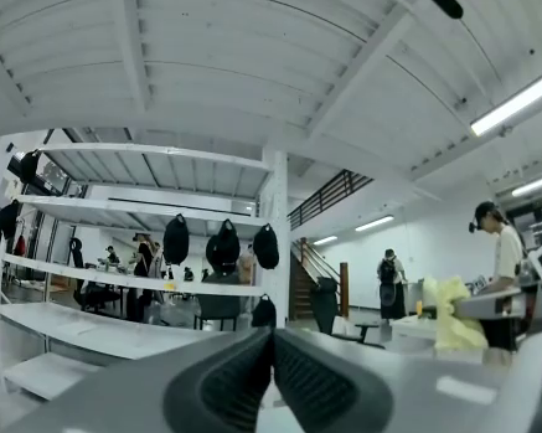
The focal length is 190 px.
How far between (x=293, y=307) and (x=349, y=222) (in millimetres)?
2933

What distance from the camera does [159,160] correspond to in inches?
48.09

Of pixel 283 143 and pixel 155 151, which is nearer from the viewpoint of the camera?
pixel 155 151

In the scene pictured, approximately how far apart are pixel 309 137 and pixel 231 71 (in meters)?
1.115

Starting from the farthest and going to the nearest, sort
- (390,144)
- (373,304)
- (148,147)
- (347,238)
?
(347,238), (373,304), (390,144), (148,147)

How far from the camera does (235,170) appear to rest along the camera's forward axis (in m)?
1.380

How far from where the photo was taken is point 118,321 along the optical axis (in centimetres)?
107.0

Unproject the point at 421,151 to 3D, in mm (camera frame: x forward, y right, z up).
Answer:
(2342, 2246, 1018)

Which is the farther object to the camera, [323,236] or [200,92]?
[323,236]

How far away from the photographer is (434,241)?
10.063 feet

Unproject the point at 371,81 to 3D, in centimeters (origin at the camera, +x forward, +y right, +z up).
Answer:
(152.3, 97.7, 134.8)

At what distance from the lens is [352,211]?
15.359 feet

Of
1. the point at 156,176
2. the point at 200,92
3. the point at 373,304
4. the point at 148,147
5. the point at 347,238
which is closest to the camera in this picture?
the point at 148,147

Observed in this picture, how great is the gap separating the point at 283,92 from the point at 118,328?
100.03 inches

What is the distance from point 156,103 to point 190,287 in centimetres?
203.9

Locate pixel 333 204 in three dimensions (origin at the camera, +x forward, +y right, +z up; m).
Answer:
(4.740, 1.607, 0.337)

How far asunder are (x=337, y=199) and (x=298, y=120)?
3073 mm

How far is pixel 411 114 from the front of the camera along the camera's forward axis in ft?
5.868

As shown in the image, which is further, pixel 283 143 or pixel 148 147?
pixel 283 143

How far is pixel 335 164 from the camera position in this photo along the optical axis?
96.22 inches

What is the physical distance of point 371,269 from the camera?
4.339 metres

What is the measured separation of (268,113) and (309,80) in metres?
0.607

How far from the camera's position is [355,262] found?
4.887 metres
